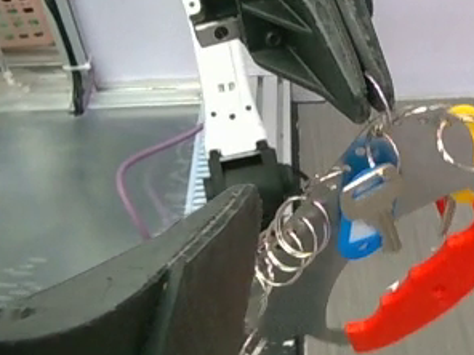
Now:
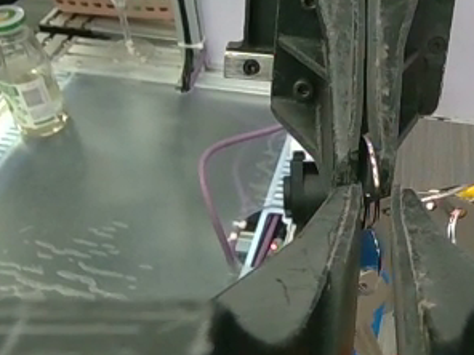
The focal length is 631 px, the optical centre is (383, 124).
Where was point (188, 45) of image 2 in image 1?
[74, 67]
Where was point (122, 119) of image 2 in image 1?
[16, 153]
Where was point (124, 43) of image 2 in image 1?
[2, 76]
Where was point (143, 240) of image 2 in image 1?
[65, 270]
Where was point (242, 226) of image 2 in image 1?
hidden
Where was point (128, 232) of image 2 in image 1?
[48, 266]
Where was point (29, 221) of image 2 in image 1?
out of view
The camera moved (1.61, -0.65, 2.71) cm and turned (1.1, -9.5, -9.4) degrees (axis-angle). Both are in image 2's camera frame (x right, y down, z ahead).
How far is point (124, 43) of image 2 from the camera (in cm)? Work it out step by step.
Match in image 1: (2, 76)
Lens distortion: too large to triangulate
Estimated depth ≈ 97.9 cm
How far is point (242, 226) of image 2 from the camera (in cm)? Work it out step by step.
Match in image 1: hidden, so can't triangulate
Estimated depth ≈ 71.7 cm
